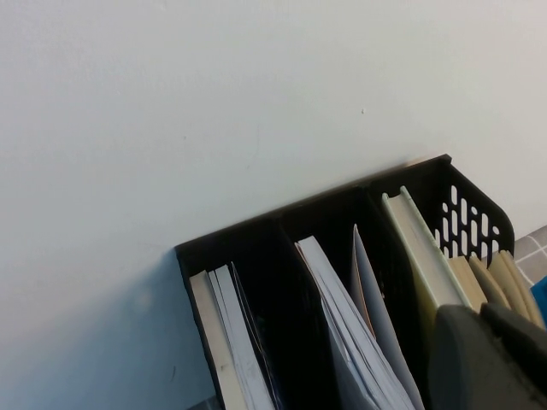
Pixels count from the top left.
(1) So how far away from us is the stand at x=467, y=209 in this picture, in millimetres? Return JSON.
Solution: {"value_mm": 434}
(2) how far the stand at x=467, y=209 from the point at x=169, y=252
Measure in millimetres. Return JSON.
Solution: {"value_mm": 246}
(3) Tell me the distance between the point at x=497, y=30 and the point at x=311, y=213. Measure in millimetres. Return JSON.
Solution: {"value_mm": 198}
(4) How far is the point at x=14, y=381 from me, looking through this camera, in millimetres? Return JSON.
Solution: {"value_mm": 401}
(5) Distance of the point at x=14, y=381 relative to the point at x=324, y=84, in millimetres? Return JSON.
Solution: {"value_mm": 323}
(6) What's the distance to the point at x=433, y=84 from the camera position, in millimetres? Return JSON.
Solution: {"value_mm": 403}
(7) Depth reading at the point at x=372, y=157, in millimetres? Return JSON.
Solution: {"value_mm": 427}
(8) Depth to the point at x=311, y=213, please. Measure in millimetres. Return JSON.
Solution: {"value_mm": 416}
